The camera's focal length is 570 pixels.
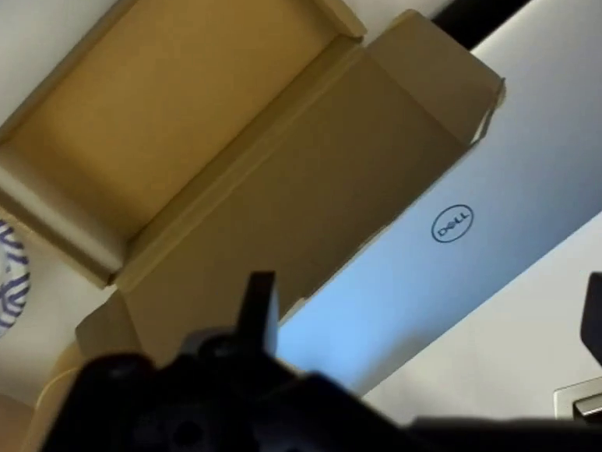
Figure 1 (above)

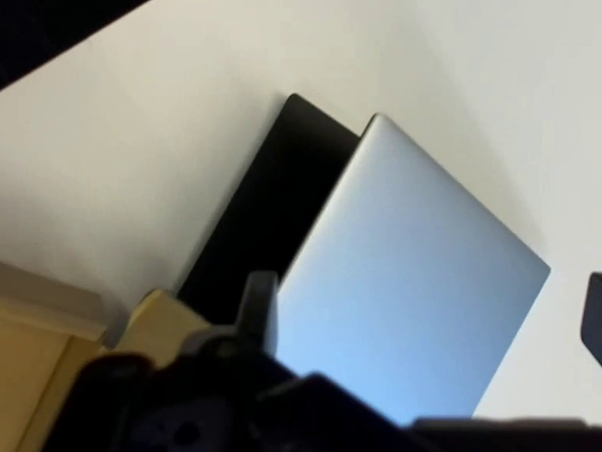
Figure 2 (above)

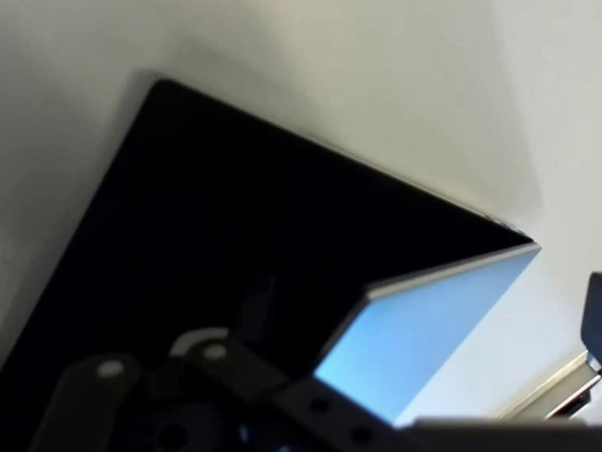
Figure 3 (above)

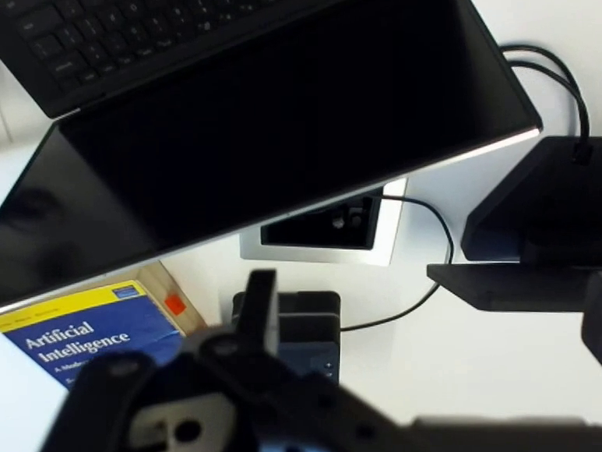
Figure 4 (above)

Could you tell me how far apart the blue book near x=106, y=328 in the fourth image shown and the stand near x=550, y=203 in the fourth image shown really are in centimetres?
44.0

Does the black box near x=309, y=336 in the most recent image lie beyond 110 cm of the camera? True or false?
false

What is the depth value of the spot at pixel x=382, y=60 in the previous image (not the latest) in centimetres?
20.0

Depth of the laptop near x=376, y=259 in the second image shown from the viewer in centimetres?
26.1

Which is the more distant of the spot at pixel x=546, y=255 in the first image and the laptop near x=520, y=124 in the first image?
spot at pixel x=546, y=255 in the first image

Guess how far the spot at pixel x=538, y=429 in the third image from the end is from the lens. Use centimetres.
9.4

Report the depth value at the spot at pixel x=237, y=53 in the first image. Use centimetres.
40.2

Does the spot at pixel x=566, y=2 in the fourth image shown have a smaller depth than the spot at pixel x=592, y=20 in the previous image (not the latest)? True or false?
false

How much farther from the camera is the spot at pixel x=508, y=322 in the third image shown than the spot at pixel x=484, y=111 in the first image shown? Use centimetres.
10.0

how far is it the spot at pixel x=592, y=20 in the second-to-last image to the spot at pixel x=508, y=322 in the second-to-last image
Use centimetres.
21.0

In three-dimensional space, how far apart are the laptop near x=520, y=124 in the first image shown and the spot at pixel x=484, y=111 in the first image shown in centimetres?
12.1

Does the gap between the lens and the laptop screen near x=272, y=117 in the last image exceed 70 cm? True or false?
false

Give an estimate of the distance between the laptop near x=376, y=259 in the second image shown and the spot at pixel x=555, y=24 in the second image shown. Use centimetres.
21.8

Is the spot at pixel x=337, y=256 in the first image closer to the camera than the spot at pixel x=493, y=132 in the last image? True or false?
false

